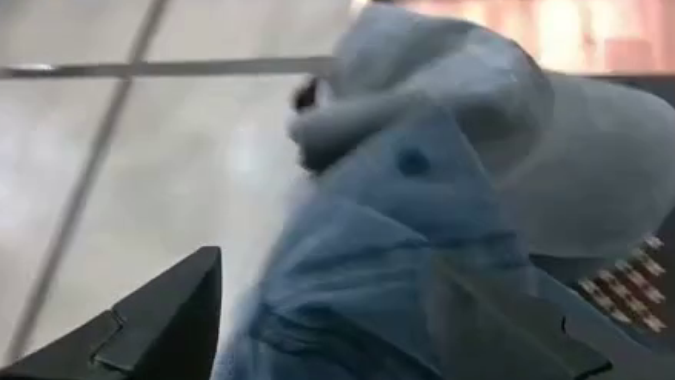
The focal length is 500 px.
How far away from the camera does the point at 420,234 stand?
162mm

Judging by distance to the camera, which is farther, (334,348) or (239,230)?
(239,230)

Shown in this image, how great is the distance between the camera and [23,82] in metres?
2.193

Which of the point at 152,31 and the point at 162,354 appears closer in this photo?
the point at 162,354

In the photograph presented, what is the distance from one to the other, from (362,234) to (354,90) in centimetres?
15.7

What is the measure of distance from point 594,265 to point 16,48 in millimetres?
2794

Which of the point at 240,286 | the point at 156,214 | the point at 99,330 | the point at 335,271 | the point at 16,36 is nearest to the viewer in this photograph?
the point at 99,330

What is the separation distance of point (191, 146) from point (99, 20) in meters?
1.014

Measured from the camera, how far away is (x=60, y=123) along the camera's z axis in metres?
1.996

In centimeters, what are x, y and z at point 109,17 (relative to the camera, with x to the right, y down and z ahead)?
(-106.1, -80.4, 221.5)

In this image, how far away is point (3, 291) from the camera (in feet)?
5.577

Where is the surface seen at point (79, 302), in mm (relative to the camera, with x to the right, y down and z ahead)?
(-870, 378, 1590)

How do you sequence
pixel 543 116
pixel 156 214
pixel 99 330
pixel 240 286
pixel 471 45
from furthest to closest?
1. pixel 156 214
2. pixel 240 286
3. pixel 471 45
4. pixel 543 116
5. pixel 99 330

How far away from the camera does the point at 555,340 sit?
7.0cm

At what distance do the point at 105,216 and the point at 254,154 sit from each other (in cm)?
60.0

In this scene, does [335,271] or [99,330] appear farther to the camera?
[335,271]

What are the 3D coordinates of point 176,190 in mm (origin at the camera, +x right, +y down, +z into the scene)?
(-558, 0, 1669)

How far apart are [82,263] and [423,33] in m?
1.680

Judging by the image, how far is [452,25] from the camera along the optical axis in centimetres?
30.7

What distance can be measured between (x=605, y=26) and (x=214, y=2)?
1.804m

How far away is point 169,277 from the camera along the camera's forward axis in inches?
3.27

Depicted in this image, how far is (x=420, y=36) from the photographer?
30.2 cm

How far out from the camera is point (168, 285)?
8.0 cm
